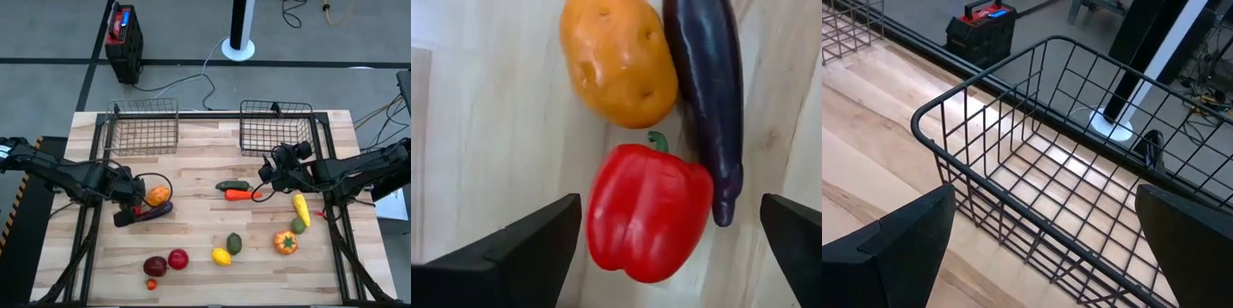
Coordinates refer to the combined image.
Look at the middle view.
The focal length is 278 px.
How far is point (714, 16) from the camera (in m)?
0.161
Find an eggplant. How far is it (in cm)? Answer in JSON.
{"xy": [706, 95], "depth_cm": 17.0}
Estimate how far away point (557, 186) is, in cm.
22.2
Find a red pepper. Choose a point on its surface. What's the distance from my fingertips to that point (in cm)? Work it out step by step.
Where the fingertips would meet: pixel (672, 205), depth ~ 11.0 cm
Red pepper: pixel (647, 211), depth ~ 14.0 cm
Forward = object depth - fingertip depth = 14.0 - 11.0 = 3.0 cm
Right of the fingertips ~ -1.0 cm
Down from the fingertips ~ 0.8 cm
Straight-line distance = sqrt(forward**2 + right**2 + down**2) = sqrt(3.0**2 + (-1.0)**2 + 0.8**2) = 3.3 cm
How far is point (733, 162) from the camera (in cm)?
17.8
